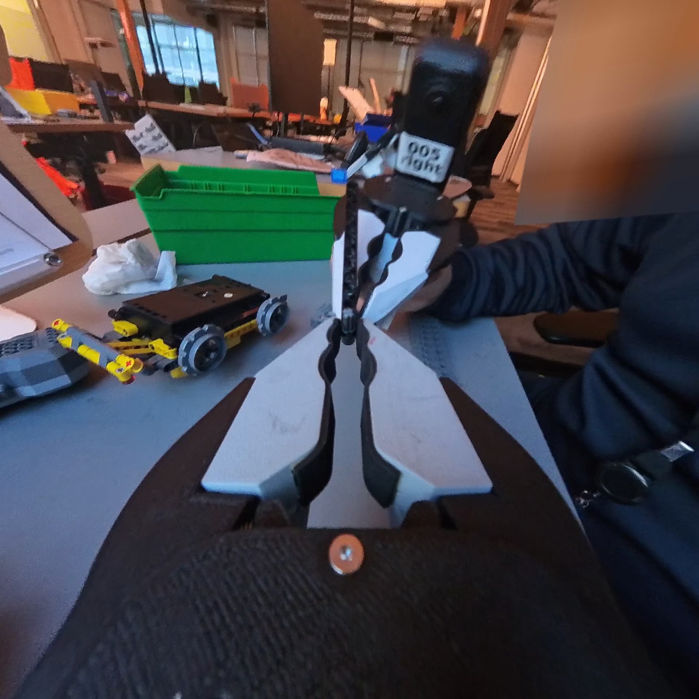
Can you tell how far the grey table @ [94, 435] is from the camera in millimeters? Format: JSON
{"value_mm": 209}
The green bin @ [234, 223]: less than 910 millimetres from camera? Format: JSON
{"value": true}
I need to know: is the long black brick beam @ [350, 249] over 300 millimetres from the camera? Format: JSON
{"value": false}
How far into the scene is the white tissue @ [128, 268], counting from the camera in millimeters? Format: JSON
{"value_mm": 350}
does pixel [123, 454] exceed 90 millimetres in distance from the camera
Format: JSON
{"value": true}
